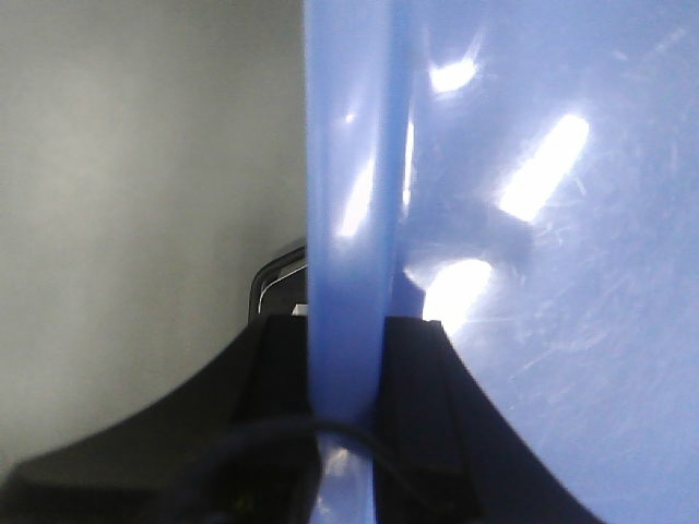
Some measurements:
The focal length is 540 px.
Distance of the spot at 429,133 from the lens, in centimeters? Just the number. 13.5
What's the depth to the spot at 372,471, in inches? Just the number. 3.4
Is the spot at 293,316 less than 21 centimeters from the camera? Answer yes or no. Yes.
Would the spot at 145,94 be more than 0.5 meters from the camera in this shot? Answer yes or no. Yes.
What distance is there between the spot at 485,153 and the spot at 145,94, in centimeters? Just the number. 93.4
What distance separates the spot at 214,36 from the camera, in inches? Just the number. 36.7
